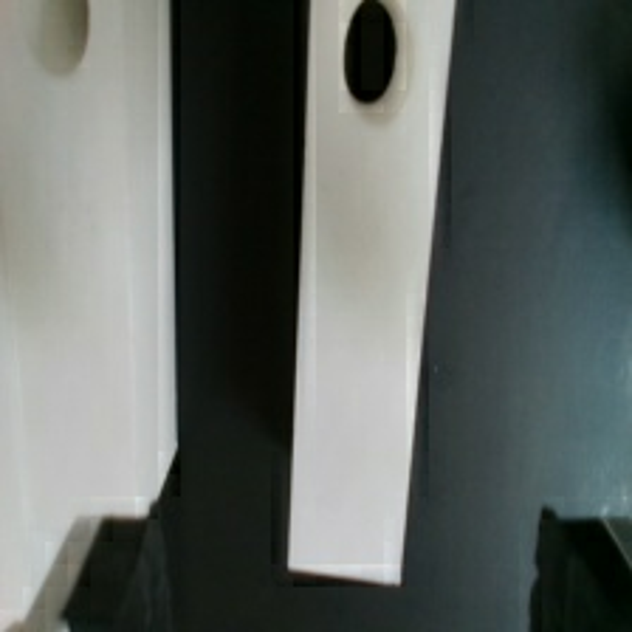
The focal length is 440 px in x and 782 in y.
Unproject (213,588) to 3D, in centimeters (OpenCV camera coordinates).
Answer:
(-3.8, 5.6, 15.9)

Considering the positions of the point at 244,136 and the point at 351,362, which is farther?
the point at 244,136

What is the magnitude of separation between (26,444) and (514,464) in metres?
0.144

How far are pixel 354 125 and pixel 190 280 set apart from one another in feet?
0.212

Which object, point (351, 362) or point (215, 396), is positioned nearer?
point (351, 362)

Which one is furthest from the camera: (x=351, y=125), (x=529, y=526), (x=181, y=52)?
(x=529, y=526)

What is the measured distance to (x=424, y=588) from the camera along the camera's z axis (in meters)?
0.157

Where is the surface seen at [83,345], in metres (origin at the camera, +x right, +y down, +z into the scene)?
(-0.059, 0.005, 0.111)

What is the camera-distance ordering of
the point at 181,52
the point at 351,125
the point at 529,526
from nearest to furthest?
1. the point at 351,125
2. the point at 181,52
3. the point at 529,526

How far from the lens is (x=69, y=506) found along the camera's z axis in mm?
120

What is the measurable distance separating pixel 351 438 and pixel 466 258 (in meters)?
0.051

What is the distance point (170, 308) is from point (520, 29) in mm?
112

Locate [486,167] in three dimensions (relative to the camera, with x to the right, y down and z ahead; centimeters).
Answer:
(4.9, -2.4, 13.1)

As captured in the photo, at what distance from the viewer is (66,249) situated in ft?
0.349

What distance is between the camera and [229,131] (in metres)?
0.131

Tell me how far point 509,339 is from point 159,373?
0.354ft

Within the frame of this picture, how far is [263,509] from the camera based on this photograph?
0.153 metres

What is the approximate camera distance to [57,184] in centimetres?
10.4

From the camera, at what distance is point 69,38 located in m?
0.104

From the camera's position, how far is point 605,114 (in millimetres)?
127

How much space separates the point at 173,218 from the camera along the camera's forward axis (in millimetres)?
136

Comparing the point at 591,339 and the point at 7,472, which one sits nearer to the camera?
the point at 7,472

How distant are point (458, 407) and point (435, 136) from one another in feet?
0.205
